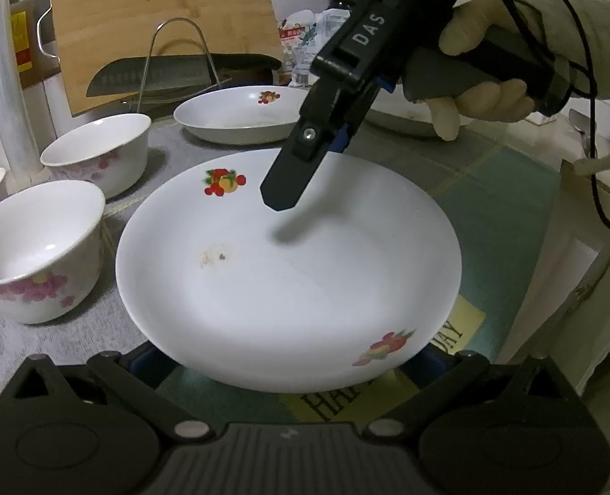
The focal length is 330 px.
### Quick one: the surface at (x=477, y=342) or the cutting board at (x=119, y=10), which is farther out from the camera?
cutting board at (x=119, y=10)

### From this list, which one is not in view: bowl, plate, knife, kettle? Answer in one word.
Kettle

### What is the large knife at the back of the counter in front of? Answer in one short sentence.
The knife is in front of a wooden board.

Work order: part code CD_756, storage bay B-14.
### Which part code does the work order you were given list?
CD_756

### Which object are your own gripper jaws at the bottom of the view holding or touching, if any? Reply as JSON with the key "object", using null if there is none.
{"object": "white plate"}

